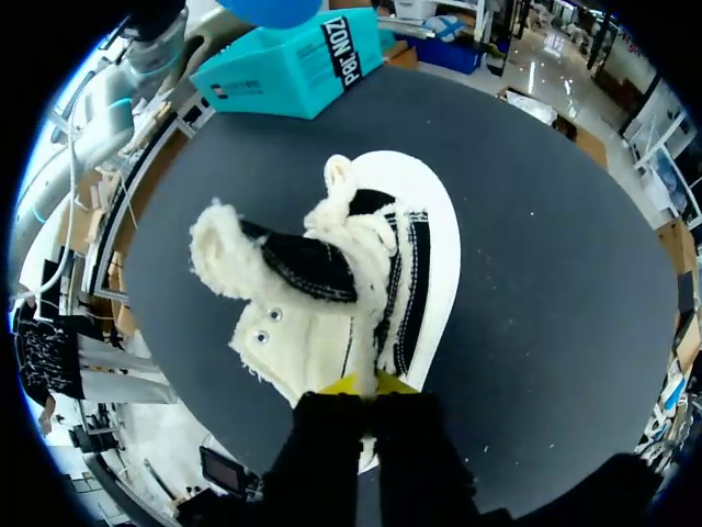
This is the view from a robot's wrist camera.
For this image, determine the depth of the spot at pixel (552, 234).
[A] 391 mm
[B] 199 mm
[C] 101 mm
B
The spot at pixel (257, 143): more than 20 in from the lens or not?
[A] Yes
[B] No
B
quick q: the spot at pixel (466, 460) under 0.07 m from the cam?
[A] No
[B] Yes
A
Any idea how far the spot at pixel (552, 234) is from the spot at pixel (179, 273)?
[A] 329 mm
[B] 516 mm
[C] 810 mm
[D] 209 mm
B
